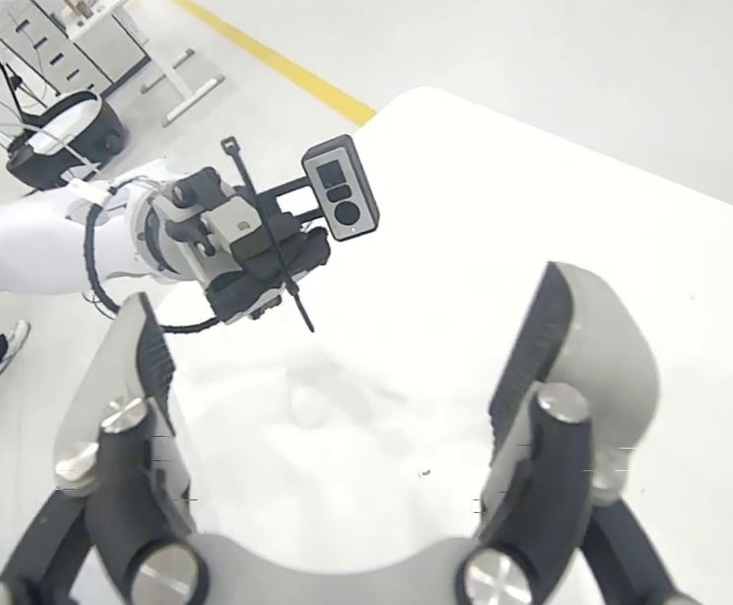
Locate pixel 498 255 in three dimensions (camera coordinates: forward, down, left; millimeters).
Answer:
(510, -56, -149)

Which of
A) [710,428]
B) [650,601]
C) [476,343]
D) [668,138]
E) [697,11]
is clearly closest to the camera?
[650,601]

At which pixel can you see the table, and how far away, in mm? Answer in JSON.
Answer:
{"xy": [652, 235], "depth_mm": 461}

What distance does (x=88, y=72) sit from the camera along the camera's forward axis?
9.942 feet

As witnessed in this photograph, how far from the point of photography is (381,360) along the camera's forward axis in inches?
19.57

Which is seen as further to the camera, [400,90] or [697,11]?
[400,90]

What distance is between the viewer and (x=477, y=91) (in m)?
1.664

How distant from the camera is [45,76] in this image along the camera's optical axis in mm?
2882

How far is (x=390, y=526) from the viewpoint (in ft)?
1.351

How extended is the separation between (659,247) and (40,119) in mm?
3216

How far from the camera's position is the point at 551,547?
0.227ft

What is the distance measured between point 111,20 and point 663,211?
388.3 centimetres

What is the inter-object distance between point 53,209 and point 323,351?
0.312 metres

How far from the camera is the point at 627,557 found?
0.079 meters

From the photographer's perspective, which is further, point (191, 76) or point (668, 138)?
point (191, 76)

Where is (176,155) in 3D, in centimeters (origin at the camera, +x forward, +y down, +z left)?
(229.0, -81.7, 106.2)

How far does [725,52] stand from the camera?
1338mm

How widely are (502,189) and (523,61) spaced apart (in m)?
1.400

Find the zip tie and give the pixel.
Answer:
[264,224]
